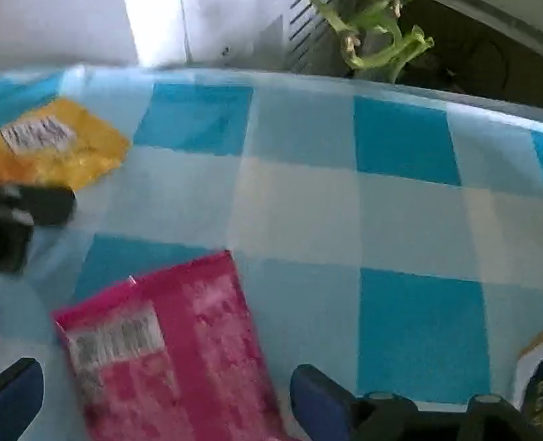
Find which of point [148, 157] and point [19, 216] lies farther from the camera.
Point [148, 157] is farther.
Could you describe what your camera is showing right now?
A pink packet lies on a checked cloth, with part of an orange-yellow packet at the left, a curly green item at the top, and dark gripper parts around the edges.
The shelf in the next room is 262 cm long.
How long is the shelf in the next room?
262 cm
between point [478, 367] and point [448, 137] which is further from camera
Point [448, 137] is further away.
Which has the lower depth value, point [428, 428] or point [171, 35]?
I'd say point [428, 428].
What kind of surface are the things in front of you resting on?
A blue and white checked cloth
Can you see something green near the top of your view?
Yes, there is something green and curly near the top edge.
Looking at this photo, is the pink snack packet seen at [176, 369] or point [238, 164] farther from where the picture was taken?
Looks like point [238, 164].
